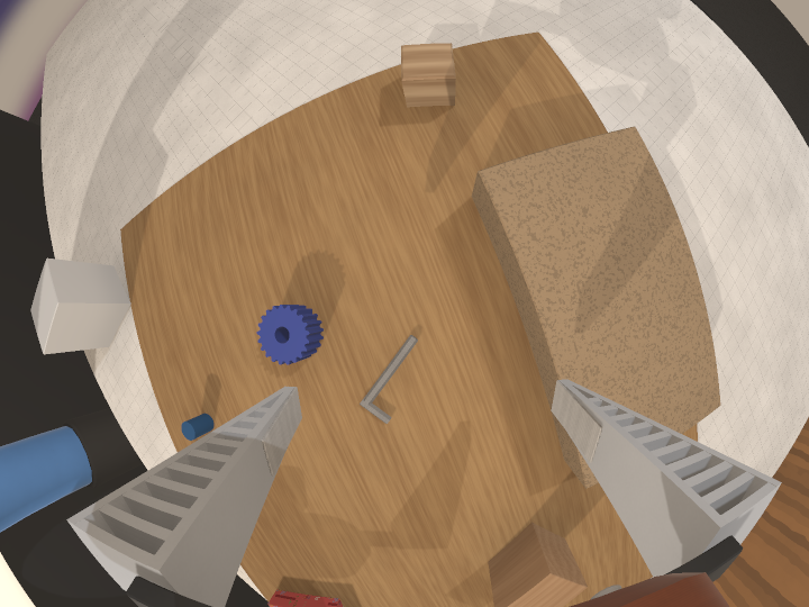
[request] What forward distance along the approach axis separates the fingertips from the box @ <603, 279> in centimeters? Number only.
[reply] 3.0
[request] is the hex key @ <384, 380> on the gripper's right side
Write 1 for yes and 0 for no.
[reply] 0
[request] Compute the distance along the gripper's forward axis from the finger tips to the gear @ <297, 331>. [centimeters] Number only.
[reply] 6.0
